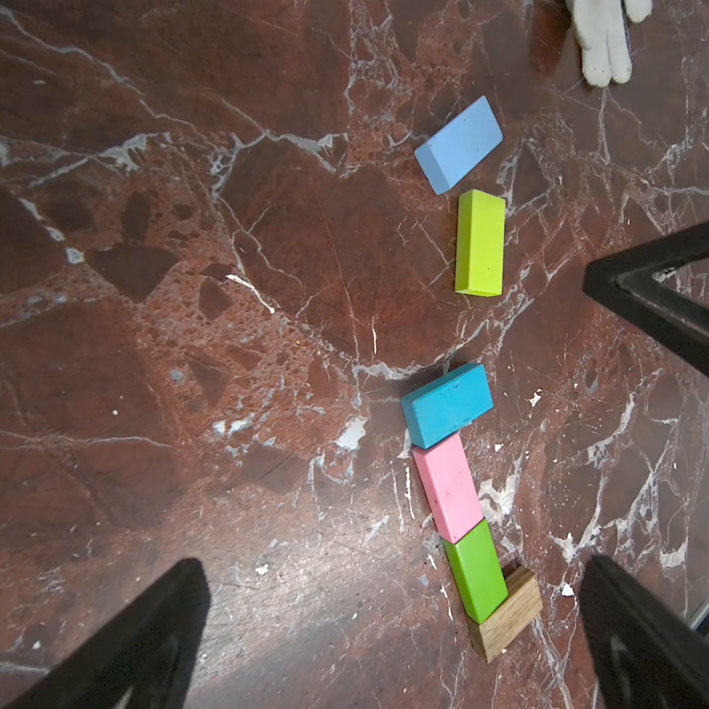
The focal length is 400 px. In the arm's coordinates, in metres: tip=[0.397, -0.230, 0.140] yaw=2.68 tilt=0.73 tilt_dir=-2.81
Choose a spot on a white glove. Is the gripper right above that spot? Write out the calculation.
White glove: at (605, 44)
Where the gripper would land: (262, 463)
Error right in the picture ≈ 0.276 m
Error up in the picture ≈ 0.300 m
Picture right, in the arm's axes = (cos(yaw), sin(yaw)) = (cos(2.68), sin(2.68)) = (-0.895, 0.445)
Picture up, in the arm's axes = (-sin(yaw), cos(yaw)) = (-0.445, -0.895)
Move = error right × picture right + error up × picture up = 0.276 × (-0.895, 0.445) + 0.300 × (-0.445, -0.895) = (-0.381, -0.146) m
New position = tip + move = (0.397, -0.230) + (-0.381, -0.146) = (0.016, -0.376) m
Distance to move = √((-0.381)² + (-0.146)²) = 0.408 m
Lined up (within 0.02 m)? 0.408 ≥ 0.02, so no
